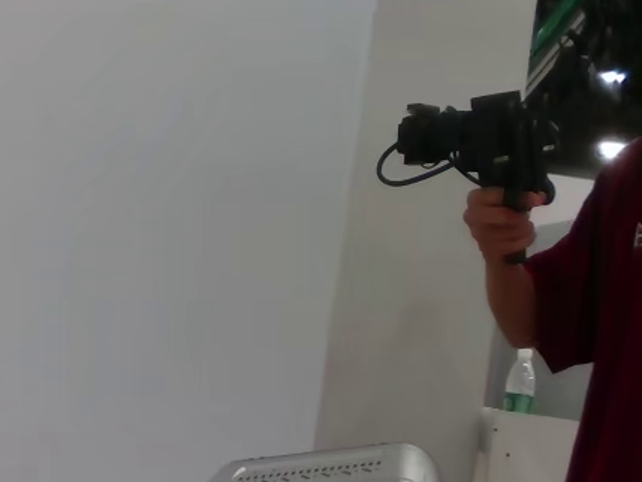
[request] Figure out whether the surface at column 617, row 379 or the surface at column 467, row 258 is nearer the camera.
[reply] The surface at column 617, row 379.
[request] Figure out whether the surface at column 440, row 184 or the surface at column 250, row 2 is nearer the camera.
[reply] The surface at column 250, row 2.
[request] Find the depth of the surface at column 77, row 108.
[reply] 82 cm.
